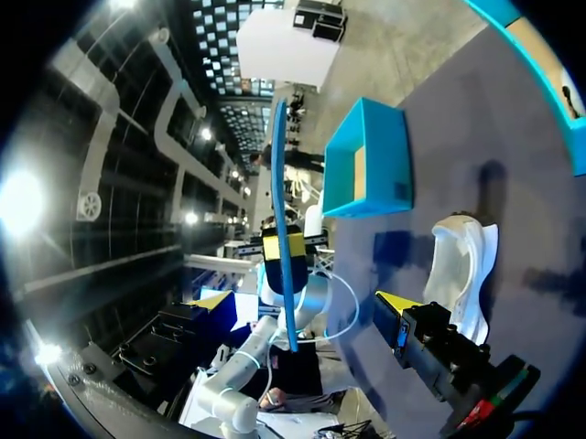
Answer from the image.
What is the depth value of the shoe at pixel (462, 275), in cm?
23.2 cm

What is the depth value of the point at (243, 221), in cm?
737.2 cm

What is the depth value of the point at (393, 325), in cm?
8.3 cm

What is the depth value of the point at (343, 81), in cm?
319.5 cm

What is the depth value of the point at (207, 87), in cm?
506.1 cm

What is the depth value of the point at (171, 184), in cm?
493.4 cm

